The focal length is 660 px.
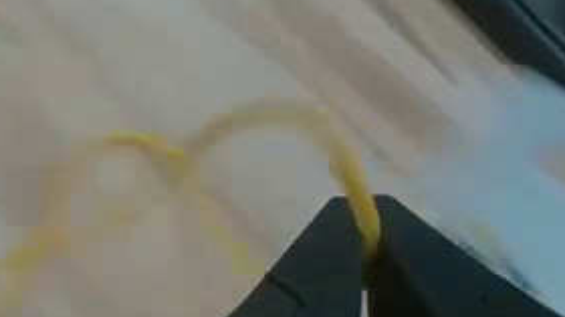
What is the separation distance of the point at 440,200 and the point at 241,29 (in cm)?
10.1

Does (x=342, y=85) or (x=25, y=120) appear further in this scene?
(x=342, y=85)

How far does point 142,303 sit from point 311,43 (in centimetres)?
12.2

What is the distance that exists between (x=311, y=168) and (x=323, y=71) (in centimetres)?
4.4

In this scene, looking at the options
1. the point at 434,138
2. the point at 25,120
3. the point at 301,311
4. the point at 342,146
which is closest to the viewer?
the point at 301,311

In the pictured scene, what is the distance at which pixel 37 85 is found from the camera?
190mm

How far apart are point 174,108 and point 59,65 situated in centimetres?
3.7

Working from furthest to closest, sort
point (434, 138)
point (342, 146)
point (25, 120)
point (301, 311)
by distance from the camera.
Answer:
point (434, 138) > point (342, 146) > point (25, 120) > point (301, 311)

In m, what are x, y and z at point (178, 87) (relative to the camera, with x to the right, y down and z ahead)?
(-0.034, -0.023, 0.215)

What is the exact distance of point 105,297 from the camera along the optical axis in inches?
6.95

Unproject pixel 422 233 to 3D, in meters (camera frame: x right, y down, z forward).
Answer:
(0.019, 0.010, 0.091)

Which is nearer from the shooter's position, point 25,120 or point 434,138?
point 25,120

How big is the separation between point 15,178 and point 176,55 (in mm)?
68

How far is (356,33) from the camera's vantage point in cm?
27.1

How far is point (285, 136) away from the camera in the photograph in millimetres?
229

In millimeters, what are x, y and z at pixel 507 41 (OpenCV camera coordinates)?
(111, -58, 320)

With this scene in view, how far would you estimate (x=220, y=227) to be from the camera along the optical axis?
20.3cm

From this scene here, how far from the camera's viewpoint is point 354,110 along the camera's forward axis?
25.2 cm

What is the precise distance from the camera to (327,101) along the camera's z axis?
0.809 ft

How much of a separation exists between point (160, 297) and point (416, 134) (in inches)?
5.04

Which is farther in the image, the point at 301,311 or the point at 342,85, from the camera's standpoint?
the point at 342,85

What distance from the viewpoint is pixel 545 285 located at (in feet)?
0.873

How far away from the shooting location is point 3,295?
16.4 cm
